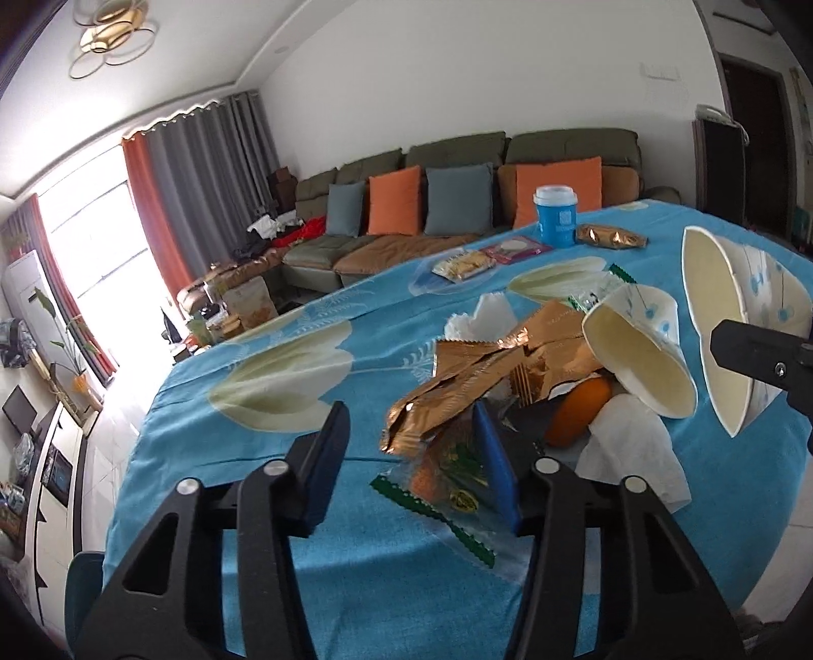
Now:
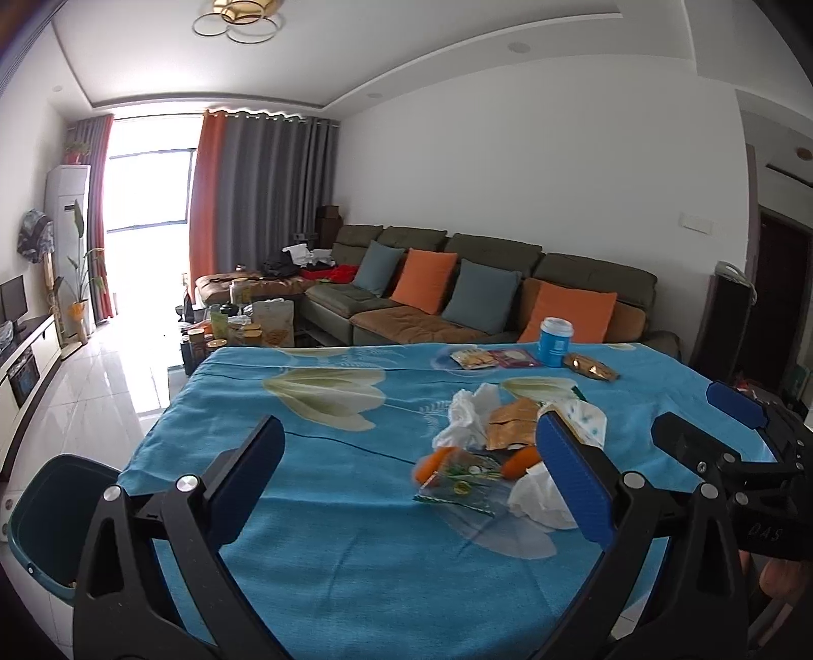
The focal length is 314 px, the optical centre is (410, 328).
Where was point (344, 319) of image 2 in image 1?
[328, 271]
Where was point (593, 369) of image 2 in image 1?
[617, 237]
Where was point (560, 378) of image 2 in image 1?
[582, 259]
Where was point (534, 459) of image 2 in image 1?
[596, 403]
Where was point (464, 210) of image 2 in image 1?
[412, 122]
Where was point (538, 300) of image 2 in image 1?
[518, 186]
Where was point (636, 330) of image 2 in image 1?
[632, 190]
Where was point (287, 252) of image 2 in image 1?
[253, 230]
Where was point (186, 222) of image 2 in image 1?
[148, 248]
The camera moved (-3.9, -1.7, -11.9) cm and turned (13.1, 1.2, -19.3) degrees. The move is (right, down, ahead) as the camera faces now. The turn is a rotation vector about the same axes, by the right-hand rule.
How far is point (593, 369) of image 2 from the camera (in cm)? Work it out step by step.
Same point in image 1: (617, 237)
Lens distortion: too large to triangulate
Depth by eye ≈ 45.6 cm
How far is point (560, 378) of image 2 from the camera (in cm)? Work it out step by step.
Same point in image 1: (582, 259)
Lens distortion: too large to triangulate
Depth by eye ≈ 45.1 cm
